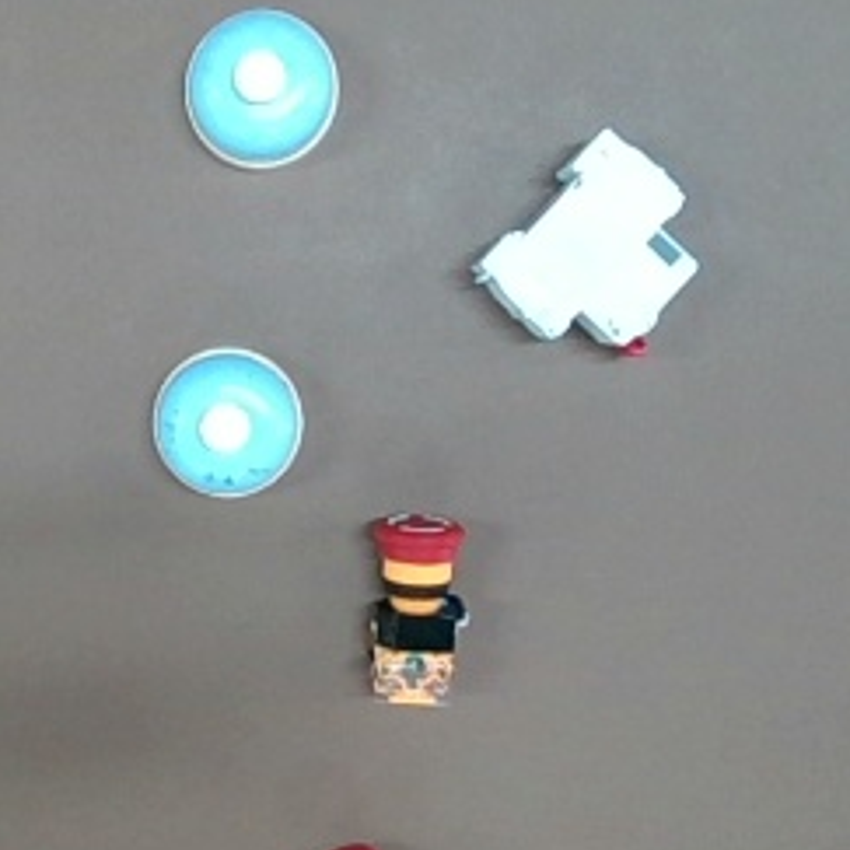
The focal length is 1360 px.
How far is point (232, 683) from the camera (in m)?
0.603
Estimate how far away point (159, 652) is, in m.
0.603
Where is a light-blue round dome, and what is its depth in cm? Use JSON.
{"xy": [264, 68], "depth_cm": 53.9}
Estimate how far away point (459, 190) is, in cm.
57.2
